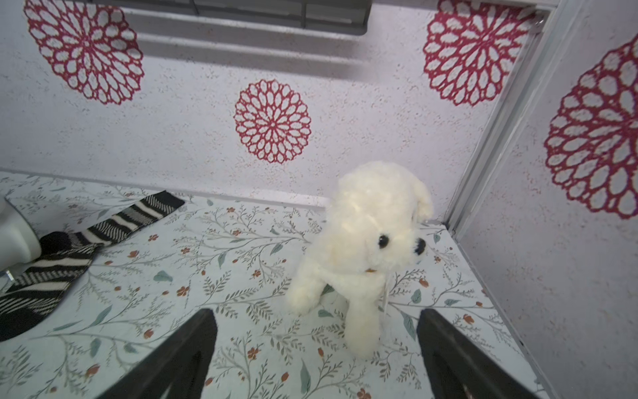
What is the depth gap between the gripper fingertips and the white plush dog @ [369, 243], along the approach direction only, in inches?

The white plush dog @ [369, 243] is 4.1 inches ahead.

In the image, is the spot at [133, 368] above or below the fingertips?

The spot at [133, 368] appears below the fingertips in the image.

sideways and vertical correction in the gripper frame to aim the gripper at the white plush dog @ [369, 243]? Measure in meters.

To center the white plush dog @ [369, 243] on the tool axis, the gripper moves 0.047 meters right and 0.042 meters down.

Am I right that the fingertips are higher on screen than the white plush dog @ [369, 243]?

No.

